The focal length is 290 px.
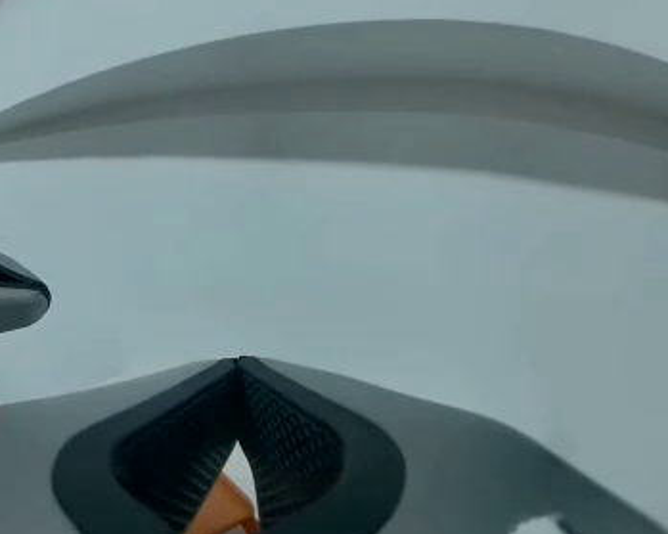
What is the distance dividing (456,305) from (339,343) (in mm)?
197

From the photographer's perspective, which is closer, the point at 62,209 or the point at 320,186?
the point at 320,186

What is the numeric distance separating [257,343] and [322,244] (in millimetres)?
227

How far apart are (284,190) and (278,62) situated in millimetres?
223

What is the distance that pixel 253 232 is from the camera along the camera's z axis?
0.514 m

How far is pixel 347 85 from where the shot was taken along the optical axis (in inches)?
18.06

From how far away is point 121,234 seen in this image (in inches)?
22.76

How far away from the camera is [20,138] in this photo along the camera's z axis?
65.5 centimetres

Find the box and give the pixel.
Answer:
[219, 508]

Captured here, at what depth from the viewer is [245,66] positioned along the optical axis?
40.5cm

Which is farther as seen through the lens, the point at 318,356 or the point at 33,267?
the point at 33,267

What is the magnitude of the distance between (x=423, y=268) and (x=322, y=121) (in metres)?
0.299

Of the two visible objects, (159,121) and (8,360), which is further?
(8,360)

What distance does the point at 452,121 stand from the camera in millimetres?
439

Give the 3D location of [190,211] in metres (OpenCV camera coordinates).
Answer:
(-0.292, -0.111, 0.535)

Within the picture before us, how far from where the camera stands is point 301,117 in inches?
18.81

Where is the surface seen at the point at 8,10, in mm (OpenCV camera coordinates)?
(-1463, -1210, 452)

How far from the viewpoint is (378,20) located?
11.55 inches
